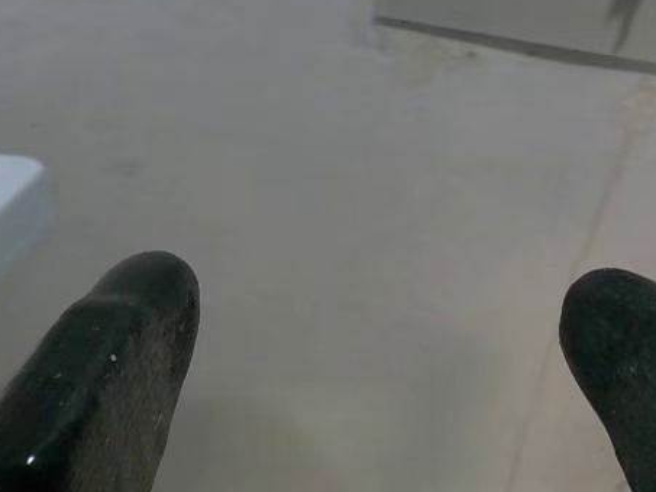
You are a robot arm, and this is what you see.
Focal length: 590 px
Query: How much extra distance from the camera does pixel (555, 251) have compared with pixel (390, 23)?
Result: 11.6cm.
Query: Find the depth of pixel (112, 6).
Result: 45.5cm.
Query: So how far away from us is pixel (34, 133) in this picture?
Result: 49.4cm.
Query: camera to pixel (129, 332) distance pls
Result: 7.4cm.
